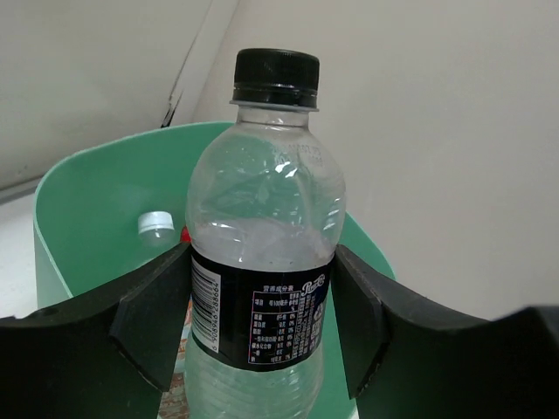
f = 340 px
Answer this for the image: pixel (294, 135) closer to the camera than pixel (479, 100)? (Y/N)
Answer: Y
how far is pixel (218, 130) from pixel (294, 135) in real life
Answer: 7.3 inches
Camera distance of pixel (184, 246)?
Answer: 5.5 inches
Between pixel (201, 209) and pixel (479, 100), what's the distance?
Answer: 16.5 inches
Camera-to-pixel (218, 130) range?
Answer: 11.5 inches
